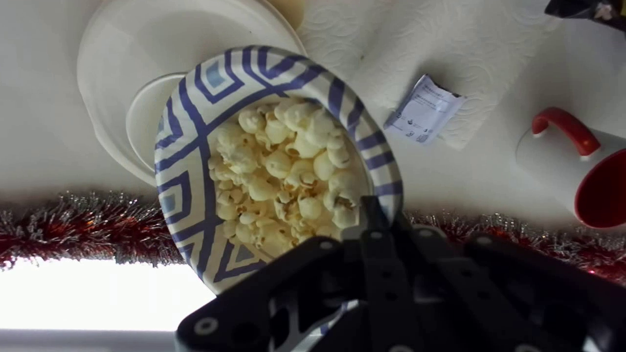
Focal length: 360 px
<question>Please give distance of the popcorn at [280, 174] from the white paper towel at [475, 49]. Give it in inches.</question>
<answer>~11.0 in</answer>
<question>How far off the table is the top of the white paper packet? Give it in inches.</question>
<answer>~0.9 in</answer>
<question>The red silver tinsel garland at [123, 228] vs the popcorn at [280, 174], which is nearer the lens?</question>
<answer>the popcorn</answer>
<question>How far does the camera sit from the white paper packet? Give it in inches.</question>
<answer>~15.2 in</answer>
